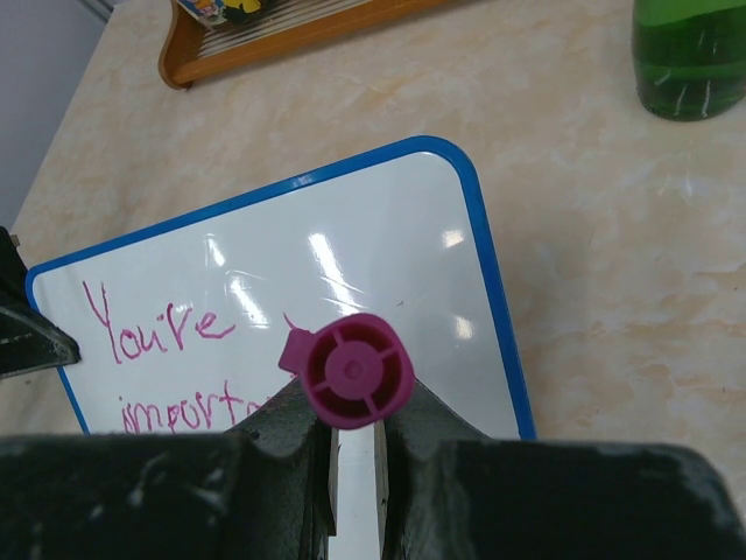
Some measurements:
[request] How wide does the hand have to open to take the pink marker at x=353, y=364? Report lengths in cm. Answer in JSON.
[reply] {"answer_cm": 1.8}
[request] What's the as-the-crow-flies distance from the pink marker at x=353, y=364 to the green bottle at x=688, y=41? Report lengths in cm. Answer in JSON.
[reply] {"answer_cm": 25.7}
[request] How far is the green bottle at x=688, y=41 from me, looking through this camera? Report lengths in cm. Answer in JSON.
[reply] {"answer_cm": 22.4}
